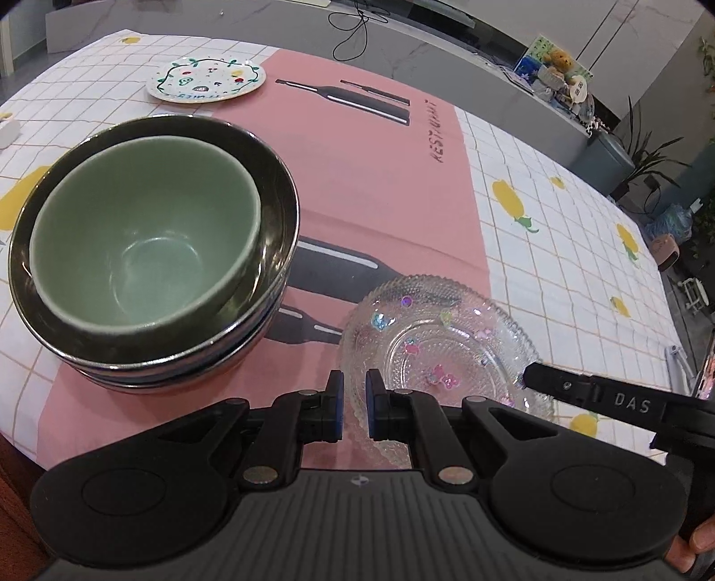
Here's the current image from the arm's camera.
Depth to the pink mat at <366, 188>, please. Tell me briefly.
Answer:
The camera is 290 mm from the pink mat at <366, 188>.
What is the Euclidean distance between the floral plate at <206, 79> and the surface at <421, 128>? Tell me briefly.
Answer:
I'd say 277 mm.
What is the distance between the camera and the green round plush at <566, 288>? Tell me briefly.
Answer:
I can't spot any green round plush.
